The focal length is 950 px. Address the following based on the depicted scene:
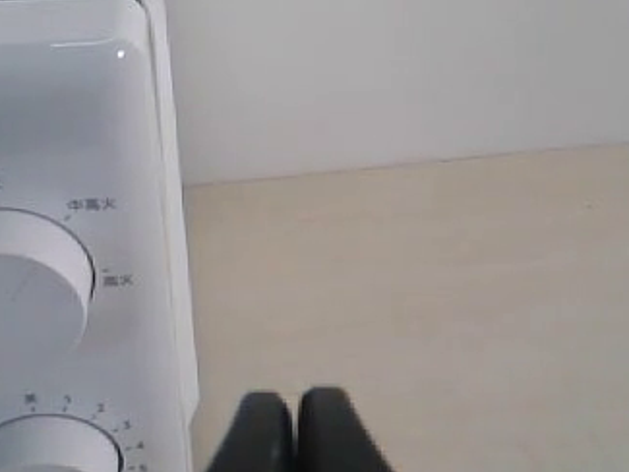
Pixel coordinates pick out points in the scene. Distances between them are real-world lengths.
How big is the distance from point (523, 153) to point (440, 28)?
0.136m

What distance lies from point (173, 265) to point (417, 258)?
329mm

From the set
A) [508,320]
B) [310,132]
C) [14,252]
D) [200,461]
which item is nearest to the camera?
[14,252]

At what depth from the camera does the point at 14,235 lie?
24.7 cm

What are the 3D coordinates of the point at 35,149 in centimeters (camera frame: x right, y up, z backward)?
(-7.1, 2.2, -24.2)

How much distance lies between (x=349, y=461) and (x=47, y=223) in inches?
6.96

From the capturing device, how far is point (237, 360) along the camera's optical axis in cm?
52.6

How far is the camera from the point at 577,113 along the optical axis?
693mm

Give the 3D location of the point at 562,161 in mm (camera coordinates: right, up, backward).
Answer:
(183, 55, -709)

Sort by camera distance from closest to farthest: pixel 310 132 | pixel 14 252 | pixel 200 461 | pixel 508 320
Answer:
pixel 14 252 < pixel 200 461 < pixel 508 320 < pixel 310 132

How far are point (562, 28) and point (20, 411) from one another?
0.479 metres

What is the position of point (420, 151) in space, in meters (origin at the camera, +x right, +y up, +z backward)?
(0.077, 0.061, -0.692)

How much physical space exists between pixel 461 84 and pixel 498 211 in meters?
0.092

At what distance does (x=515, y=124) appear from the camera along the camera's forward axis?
2.264 ft

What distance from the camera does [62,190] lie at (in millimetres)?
250

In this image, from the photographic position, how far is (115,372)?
29.1 centimetres

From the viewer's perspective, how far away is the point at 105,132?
243 mm

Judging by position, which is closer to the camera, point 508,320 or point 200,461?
point 200,461

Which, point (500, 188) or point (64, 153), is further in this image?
point (500, 188)

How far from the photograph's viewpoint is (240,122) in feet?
2.133

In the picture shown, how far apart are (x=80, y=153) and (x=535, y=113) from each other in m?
0.498

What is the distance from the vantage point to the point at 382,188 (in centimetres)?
67.6
